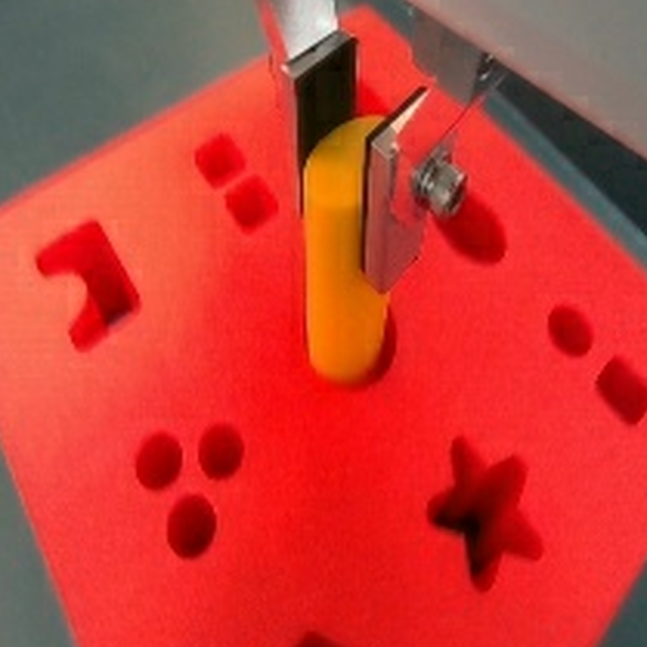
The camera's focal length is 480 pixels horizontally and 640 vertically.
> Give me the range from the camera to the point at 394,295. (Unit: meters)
Roughly 0.192 meters from the viewpoint.
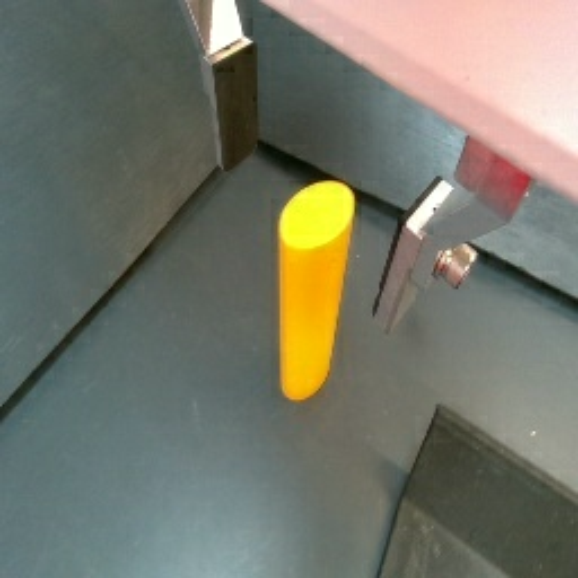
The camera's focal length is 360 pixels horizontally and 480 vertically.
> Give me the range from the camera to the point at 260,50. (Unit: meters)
Roughly 0.308 meters from the viewpoint.
